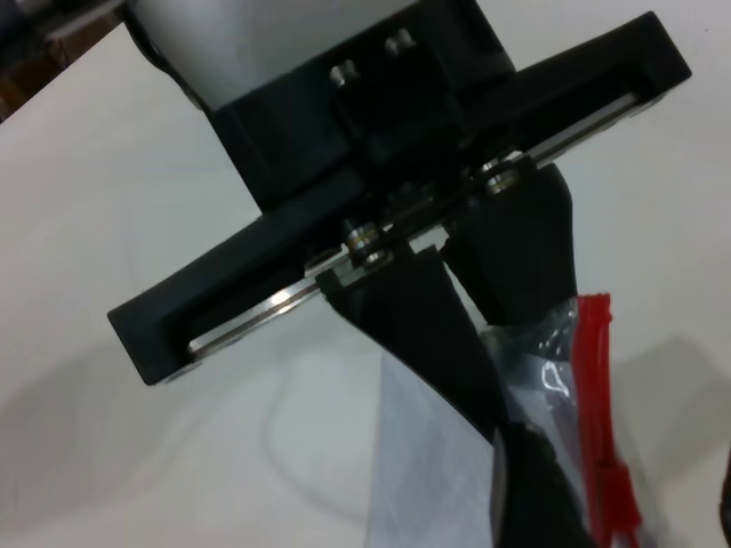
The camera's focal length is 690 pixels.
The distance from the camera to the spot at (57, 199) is 55.9 cm.
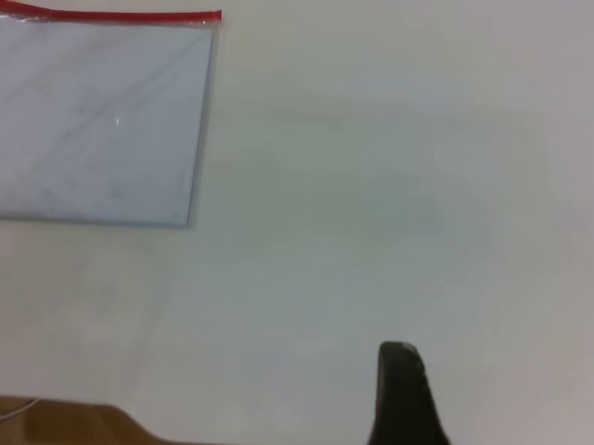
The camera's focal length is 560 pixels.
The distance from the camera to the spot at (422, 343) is 46.9 cm.
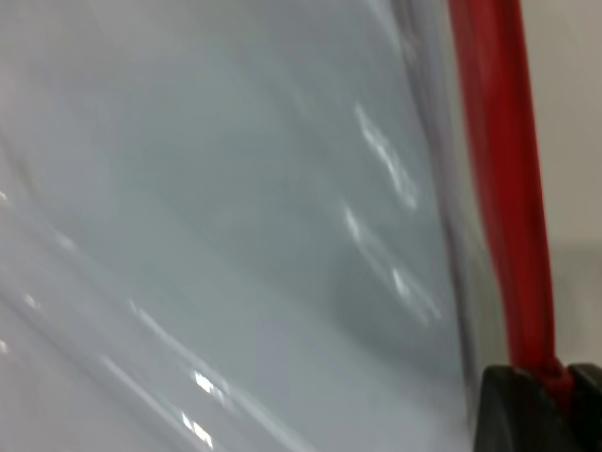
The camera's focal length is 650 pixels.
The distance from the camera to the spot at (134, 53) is 19.1 cm.
